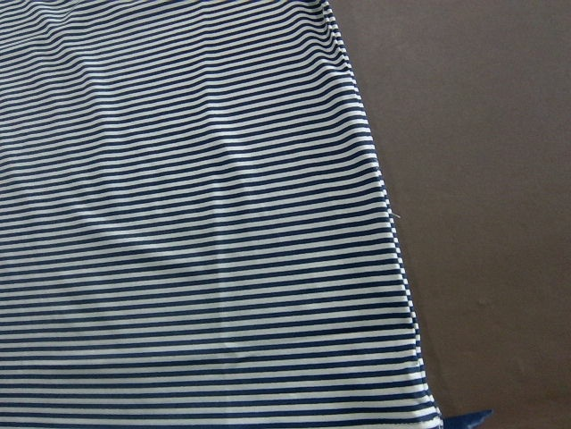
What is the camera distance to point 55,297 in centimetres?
29.8

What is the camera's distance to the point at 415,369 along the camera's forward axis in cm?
22.5

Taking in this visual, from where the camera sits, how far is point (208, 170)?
0.295m

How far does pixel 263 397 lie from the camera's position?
246 millimetres

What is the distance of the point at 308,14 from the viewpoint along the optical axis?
1.021 ft

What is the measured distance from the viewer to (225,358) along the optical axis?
0.257 metres

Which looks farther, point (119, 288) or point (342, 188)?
point (119, 288)

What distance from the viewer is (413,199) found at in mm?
258

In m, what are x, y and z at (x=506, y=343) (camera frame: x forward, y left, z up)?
(0.226, -0.121, -0.072)

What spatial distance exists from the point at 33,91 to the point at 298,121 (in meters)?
0.243

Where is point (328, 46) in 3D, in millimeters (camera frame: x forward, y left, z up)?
(297, -30, 120)

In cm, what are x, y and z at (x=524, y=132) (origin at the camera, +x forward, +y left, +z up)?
(25.3, -14.6, 4.9)

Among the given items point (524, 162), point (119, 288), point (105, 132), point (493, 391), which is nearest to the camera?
point (493, 391)

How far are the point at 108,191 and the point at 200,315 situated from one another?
0.121 meters

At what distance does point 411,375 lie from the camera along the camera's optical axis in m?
0.225

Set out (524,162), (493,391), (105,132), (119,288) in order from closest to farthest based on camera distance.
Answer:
(493,391)
(524,162)
(119,288)
(105,132)

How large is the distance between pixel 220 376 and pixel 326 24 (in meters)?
0.253

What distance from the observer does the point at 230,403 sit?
0.819ft

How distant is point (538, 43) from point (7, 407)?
1.419ft

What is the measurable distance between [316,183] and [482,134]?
108 millimetres

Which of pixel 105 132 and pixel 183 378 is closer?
pixel 183 378

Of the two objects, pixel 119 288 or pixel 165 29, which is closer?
pixel 119 288

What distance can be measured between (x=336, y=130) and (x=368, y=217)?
0.215 ft
